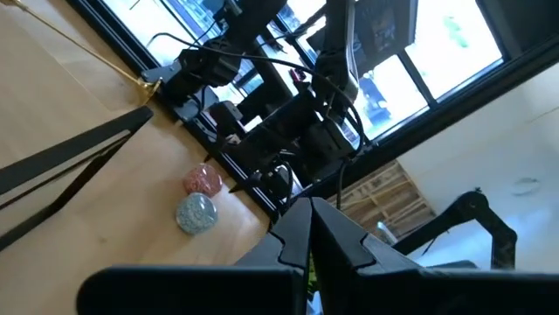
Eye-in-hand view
(1) From the tips of the fingers, how far is it to the thin black bar located at x=26, y=170? Answer in a sentence.
Solution: The distance separating the thin black bar located at x=26, y=170 from the fingertips is 0.147 m.
(2) Quick check: fingertips to the blue-grey ball, along the approach axis, how far? Answer in a sentence.
Solution: The remaining forward travel before the fingers are even with the blue-grey ball is 0.283 m.
(3) Is the blue-grey ball right of the gripper or left of it? Tell me briefly.
Solution: Measured against the claw, the blue-grey ball lies left.
(4) vertical offset of the blue-grey ball from the tool axis in the gripper's frame? Answer in a sentence.
Solution: The tool-frame vertical offset from the gripper line to the blue-grey ball comes out to 0.165 m down.
